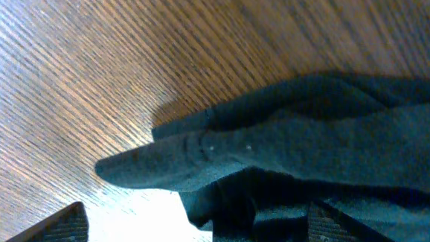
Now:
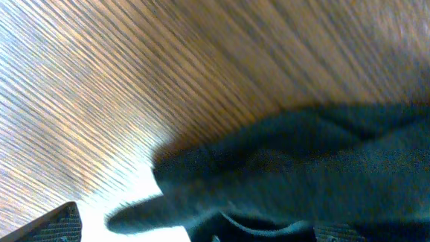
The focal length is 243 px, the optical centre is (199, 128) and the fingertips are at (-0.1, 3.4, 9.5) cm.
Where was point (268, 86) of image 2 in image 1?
[285, 50]
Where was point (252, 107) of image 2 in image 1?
[266, 73]
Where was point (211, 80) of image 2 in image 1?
[224, 39]
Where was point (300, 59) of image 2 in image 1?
[324, 20]
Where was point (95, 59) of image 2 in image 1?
[99, 7]
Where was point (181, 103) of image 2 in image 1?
[189, 64]
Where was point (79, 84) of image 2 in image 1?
[79, 34]
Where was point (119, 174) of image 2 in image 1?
[119, 142]
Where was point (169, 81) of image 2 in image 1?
[177, 37]
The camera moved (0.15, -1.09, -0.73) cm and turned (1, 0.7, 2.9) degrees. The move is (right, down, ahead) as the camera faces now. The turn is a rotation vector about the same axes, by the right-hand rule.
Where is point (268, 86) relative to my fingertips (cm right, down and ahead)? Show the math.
In image 1: (285, 50)
Lens distortion: small
Without the rotation = (285, 50) rotated by (-1, -0.7, -2.9) degrees = (277, 51)
Shift in y = 51 − 86 = -35 px
Pixels from centre = 51 − 128 = -77 px
Depth = (focal length × move down − pixels from centre × move ahead) ÷ shift = (243 × (-1.09) − (-77) × (-0.73)) ÷ (-35) = (-264.87 − 56.21) ÷ (-35) = -321.08 ÷ (-35) = 9.2 cm
Right of the camera = (x − centre x) × depth ÷ focal length = (268 − 199) × 9.2 ÷ 243 = 2.6 cm
Down from the camera = (y − centre y) × depth ÷ focal length = (86 − 128) × 9.2 ÷ 243 = -1.6 cm
Offset = (right, down, depth) − fingertips = (2.6, -1.6, 9.2) − (-0.1, 3.4, 9.5) = (2.7, -5.0, -0.3) cm
Is that point where the fingertips would close? no
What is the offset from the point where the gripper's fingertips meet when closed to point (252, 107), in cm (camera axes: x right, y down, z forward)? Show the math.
In image 1: (266, 73)
Lens distortion: small
Without the rotation = (266, 73) rotated by (-1, -0.7, -2.9) degrees = (260, 74)
Shift in y = 74 − 107 = -33 px
Pixels from centre = 74 − 128 = -54 px
Depth = (focal length × move down − pixels from centre × move ahead) ÷ shift = (243 × (-1.09) − (-54) × (-0.73)) ÷ (-33) = (-264.87 − 39.42) ÷ (-33) = -304.29 ÷ (-33) = 9.2 cm
Right of the camera = (x − centre x) × depth ÷ focal length = (252 − 199) × 9.2 ÷ 243 = 2.0 cm
Down from the camera = (y − centre y) × depth ÷ focal length = (107 − 128) × 9.2 ÷ 243 = -0.8 cm
Offset = (right, down, depth) − fingertips = (2.0, -0.8, 9.2) − (-0.1, 3.4, 9.5) = (2.1, -4.2, -0.3) cm
Is that point where the fingertips would close? no
